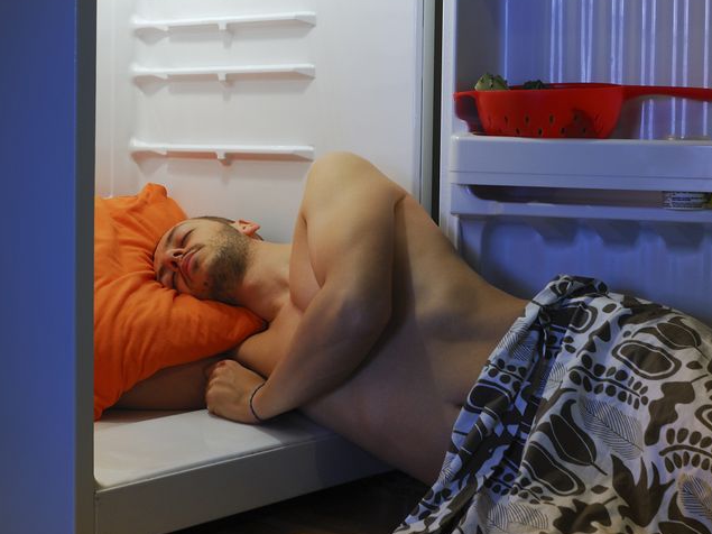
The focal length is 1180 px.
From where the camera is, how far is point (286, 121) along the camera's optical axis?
2.55 meters

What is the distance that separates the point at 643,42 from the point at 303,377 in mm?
856

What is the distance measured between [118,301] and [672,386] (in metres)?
1.04

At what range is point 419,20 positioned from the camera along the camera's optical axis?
2338mm

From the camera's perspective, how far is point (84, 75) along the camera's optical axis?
1676 mm

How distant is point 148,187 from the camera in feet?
8.70

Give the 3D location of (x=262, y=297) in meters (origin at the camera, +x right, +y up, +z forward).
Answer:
(-0.19, -0.06, 2.36)

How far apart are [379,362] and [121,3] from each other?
46.0 inches

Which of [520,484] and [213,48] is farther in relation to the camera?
[213,48]

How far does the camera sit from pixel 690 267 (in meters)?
2.10

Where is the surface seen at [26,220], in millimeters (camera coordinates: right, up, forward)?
(-487, 69, 1735)

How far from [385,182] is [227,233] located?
0.37 meters

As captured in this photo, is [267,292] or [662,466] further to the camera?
[267,292]

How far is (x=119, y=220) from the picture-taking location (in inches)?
97.9

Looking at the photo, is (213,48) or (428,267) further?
(213,48)

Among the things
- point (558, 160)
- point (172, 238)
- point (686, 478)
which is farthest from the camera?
point (172, 238)

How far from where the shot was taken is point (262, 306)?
236cm

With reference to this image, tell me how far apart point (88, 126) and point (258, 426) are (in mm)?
711

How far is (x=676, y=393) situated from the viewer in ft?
5.68

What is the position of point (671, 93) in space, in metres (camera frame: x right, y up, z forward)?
(0.55, 0.30, 2.08)

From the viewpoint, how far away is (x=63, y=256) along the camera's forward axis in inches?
66.4

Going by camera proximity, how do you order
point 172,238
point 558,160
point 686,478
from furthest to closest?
point 172,238 > point 558,160 > point 686,478

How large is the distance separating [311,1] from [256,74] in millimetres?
209
